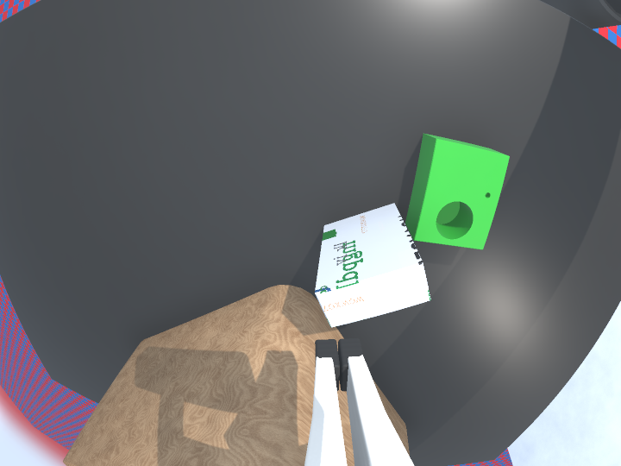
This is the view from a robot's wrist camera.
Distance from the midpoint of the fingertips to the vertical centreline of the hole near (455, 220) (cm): 8.6 centimetres
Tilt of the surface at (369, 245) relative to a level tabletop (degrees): 90°
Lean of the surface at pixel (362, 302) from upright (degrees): 90°
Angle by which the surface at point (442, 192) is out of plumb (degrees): 90°
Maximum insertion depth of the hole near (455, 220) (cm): 3.0 centimetres
